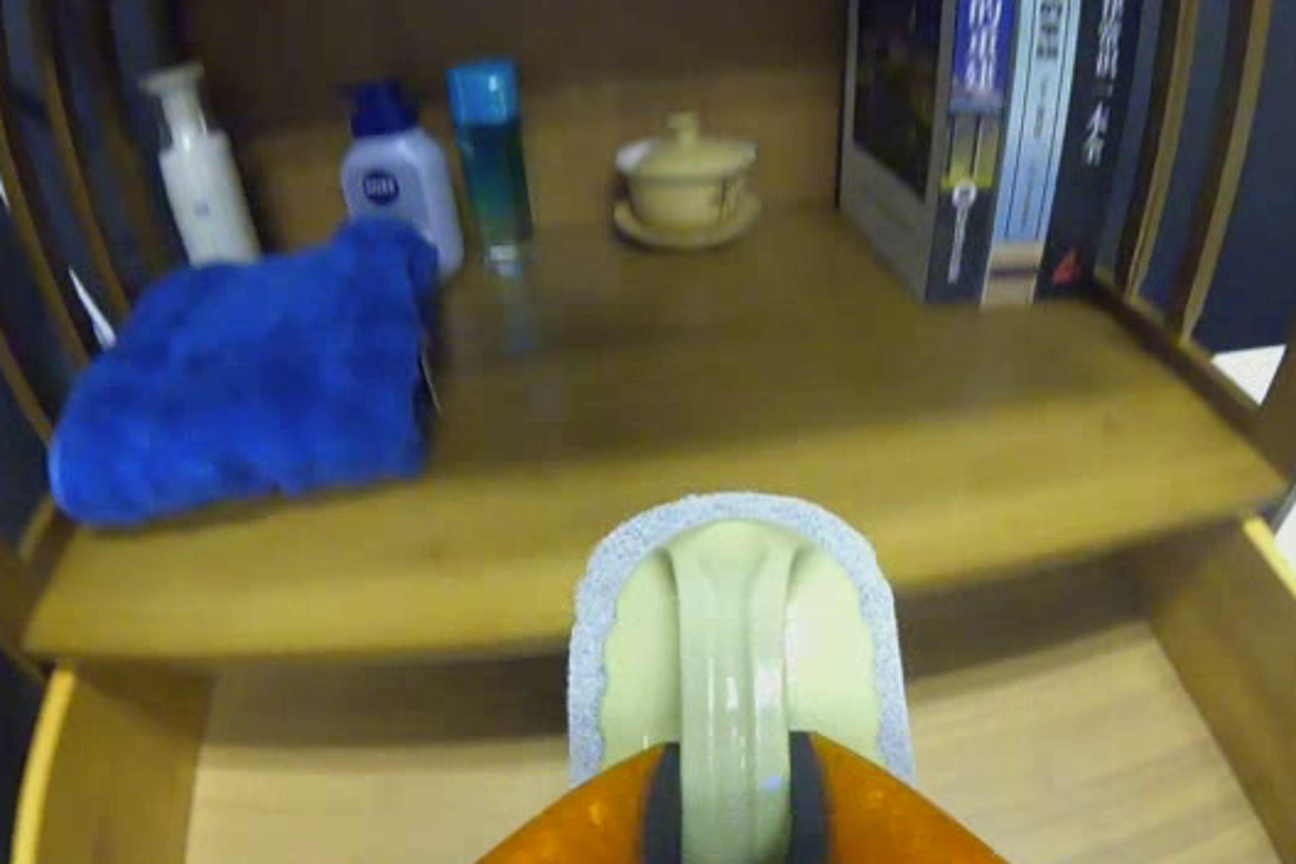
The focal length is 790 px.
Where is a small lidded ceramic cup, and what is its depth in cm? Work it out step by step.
Location: (688, 177)
Edges: (614, 182), (754, 182)
Size in the image = 754 - 614 = 140 px
True size ≈ 8.2 cm
Depth = focal length × true size / size in the image = 790 × 8.2 / 140 = 46.3 cm
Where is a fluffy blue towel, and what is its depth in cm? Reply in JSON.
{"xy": [254, 374], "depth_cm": 26.7}
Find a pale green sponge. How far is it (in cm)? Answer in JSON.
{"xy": [740, 661], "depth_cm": 13.8}
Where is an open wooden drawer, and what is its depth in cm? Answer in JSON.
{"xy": [327, 821], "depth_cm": 26.5}
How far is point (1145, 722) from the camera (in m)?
0.305
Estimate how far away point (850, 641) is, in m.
0.155
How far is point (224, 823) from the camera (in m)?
0.253
